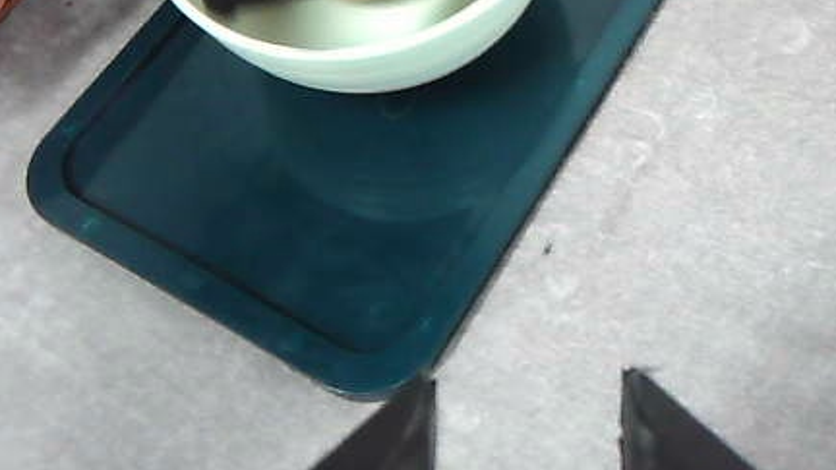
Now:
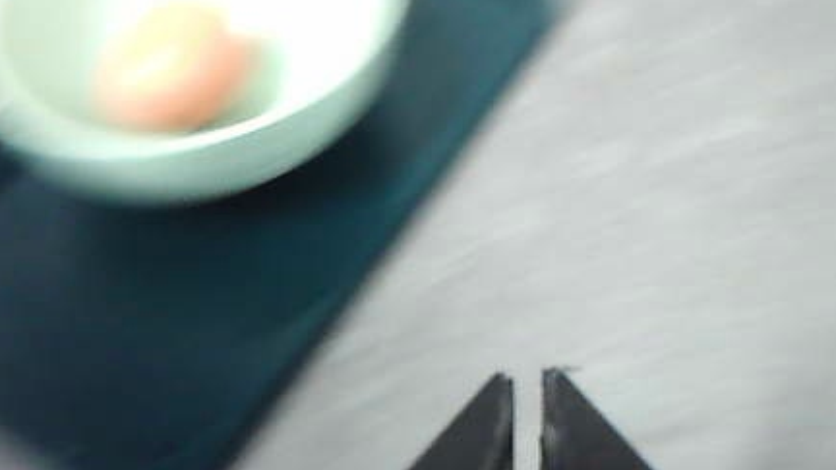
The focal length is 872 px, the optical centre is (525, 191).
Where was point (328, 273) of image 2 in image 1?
[525, 158]
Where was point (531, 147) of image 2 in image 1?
[731, 15]
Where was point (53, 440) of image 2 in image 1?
[284, 319]
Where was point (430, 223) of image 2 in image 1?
[625, 103]
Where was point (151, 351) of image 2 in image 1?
[363, 235]
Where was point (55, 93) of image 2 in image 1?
out of view
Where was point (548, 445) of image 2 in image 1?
on the gripper
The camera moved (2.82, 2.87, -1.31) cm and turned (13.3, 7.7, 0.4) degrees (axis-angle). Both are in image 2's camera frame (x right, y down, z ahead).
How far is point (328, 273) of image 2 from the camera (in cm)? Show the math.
Match in image 1: (525, 158)
Lens distortion: small
With the camera's turn undone = (525, 158) rotated by (-13.3, -7.7, -0.4) degrees = (406, 364)
Parallax in y = 364 - 273 = 91 px
Pixels from centre = 364 - 191 = 173 px
Depth = (focal length * move down - pixels from centre * move ahead) / parallax = (872 * 2.87 - 173 * (-1.31)) / 91 = (2502.64 - (-226.63)) / 91 = 2729.27 / 91 = 30.0 cm
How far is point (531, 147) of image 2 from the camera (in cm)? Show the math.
Match in image 1: (731, 15)
Lens distortion: small
With the camera's turn undone = (731, 15) rotated by (-13.3, -7.7, -0.4) degrees = (607, 221)
Parallax in x = 607 - 531 = 76 px
Pixels from centre = 607 - 525 = 82 px
Depth = (focal length * move right - pixels from centre * move ahead) / parallax = (872 * 2.82 - 82 * (-1.31)) / 76 = (2459.04 - (-107.42)) / 76 = 2566.46 / 76 = 33.8 cm
